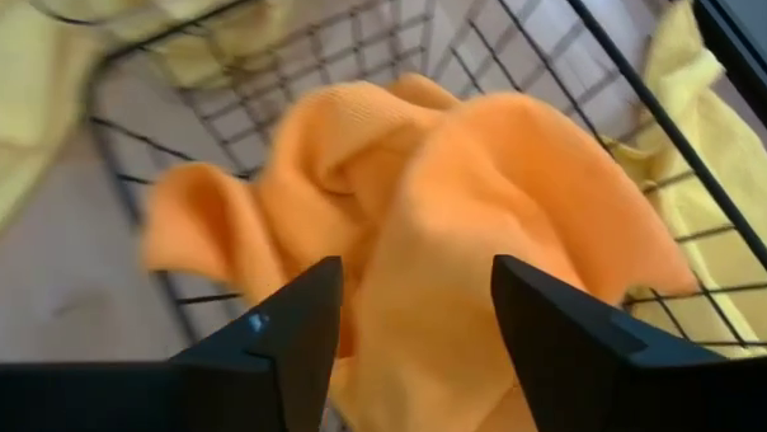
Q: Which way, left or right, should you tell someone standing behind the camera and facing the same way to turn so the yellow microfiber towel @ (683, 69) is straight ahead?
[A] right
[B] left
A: A
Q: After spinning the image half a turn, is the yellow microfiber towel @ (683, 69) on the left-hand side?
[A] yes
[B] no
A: A
